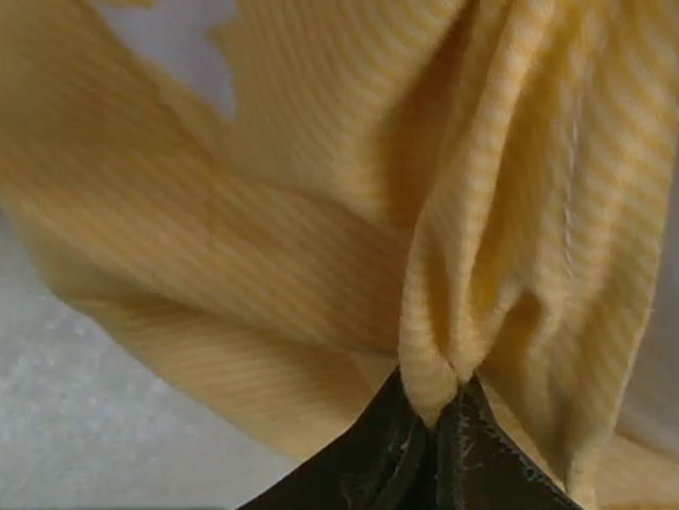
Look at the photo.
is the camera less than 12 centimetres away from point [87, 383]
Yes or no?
No
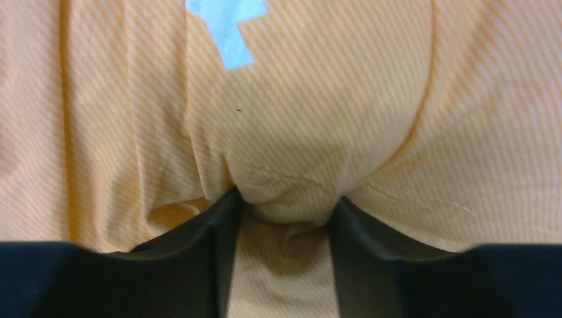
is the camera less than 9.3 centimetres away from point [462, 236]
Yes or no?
No
